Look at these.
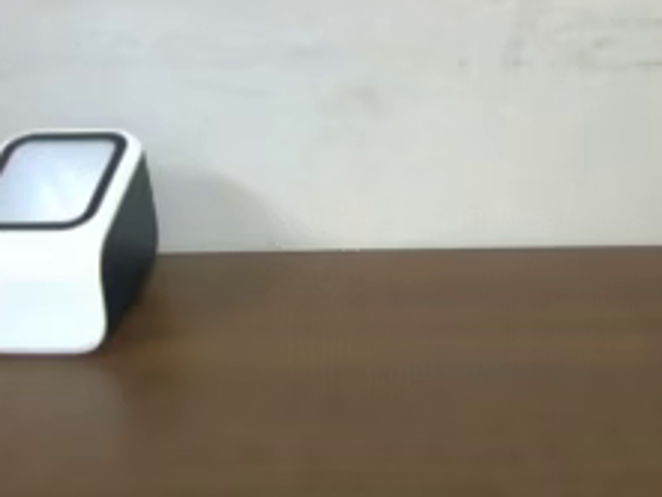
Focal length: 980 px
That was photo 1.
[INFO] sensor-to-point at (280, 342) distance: 0.534 meters.
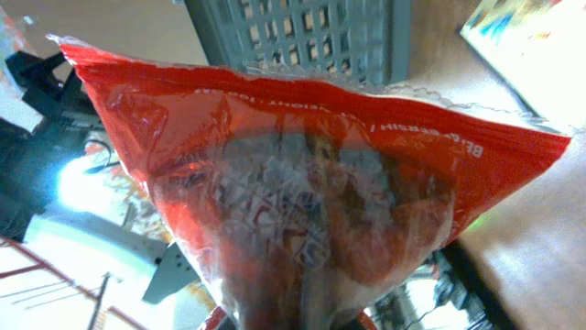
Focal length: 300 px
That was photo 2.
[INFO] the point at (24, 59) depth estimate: 0.360 meters.
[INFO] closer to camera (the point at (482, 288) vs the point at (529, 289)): The point at (529, 289).
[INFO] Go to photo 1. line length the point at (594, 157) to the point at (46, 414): 0.351 meters.
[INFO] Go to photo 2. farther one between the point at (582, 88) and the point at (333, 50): The point at (333, 50).
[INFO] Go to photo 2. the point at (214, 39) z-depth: 0.336 meters.
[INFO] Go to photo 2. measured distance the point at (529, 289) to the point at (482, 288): 0.097 meters.
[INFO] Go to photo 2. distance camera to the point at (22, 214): 0.390 meters.
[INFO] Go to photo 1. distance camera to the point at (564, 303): 0.546 meters.
